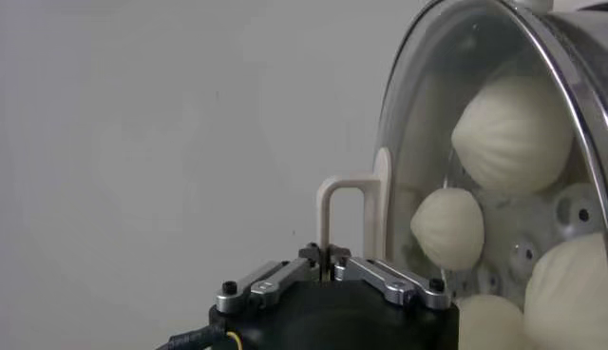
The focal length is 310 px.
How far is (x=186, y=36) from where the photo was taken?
503 mm

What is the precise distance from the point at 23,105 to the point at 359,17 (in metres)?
0.569

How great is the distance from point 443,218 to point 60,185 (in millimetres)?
590

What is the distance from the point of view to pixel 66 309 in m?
0.542

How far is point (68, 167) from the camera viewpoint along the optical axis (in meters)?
0.518

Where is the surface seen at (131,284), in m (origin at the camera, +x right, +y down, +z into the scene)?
(-0.306, 0.186, 0.540)

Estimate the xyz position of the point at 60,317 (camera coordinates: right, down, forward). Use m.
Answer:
(-0.434, 0.244, 0.543)

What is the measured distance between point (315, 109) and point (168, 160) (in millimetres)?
259

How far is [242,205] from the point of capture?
1.739ft

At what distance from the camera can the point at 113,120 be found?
513 mm

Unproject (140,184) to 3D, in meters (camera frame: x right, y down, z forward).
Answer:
(-0.281, 0.010, 0.523)

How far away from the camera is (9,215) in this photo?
523mm

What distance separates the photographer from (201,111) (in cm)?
51.4

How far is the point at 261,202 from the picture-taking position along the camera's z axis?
1.739ft

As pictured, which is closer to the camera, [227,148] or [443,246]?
[443,246]

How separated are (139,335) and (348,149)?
19.37 inches

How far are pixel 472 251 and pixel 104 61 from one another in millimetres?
586

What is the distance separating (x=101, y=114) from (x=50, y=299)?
33.4 centimetres

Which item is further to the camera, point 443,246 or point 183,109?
point 183,109

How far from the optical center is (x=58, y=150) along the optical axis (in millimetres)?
515

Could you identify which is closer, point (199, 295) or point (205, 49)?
point (205, 49)
